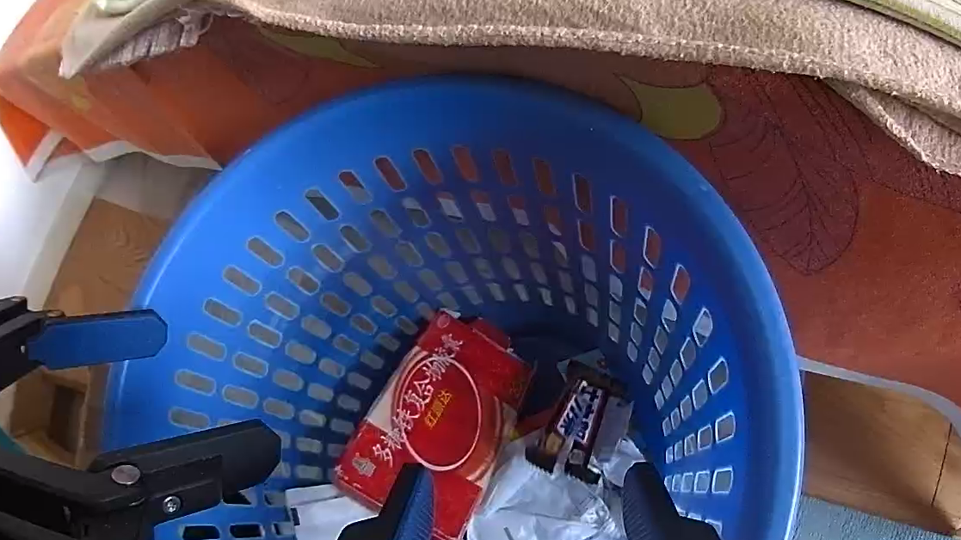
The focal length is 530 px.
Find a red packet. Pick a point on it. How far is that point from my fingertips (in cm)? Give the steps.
Where the fingertips would meet: pixel (533, 485), depth: about 12.9 cm
Red packet: pixel (446, 410), depth: about 30.2 cm
Ahead = object depth - fingertip depth = 30.2 - 12.9 = 17.3 cm
Right of the fingertips: about -4.9 cm
Down from the fingertips: about 0.5 cm
Straight-line distance = sqrt(ahead^2 + right^2 + down^2) = sqrt(17.3^2 + (-4.9)^2 + 0.5^2) = 18.0 cm
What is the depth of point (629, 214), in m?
0.18
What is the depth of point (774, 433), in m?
0.12
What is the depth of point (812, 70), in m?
0.09
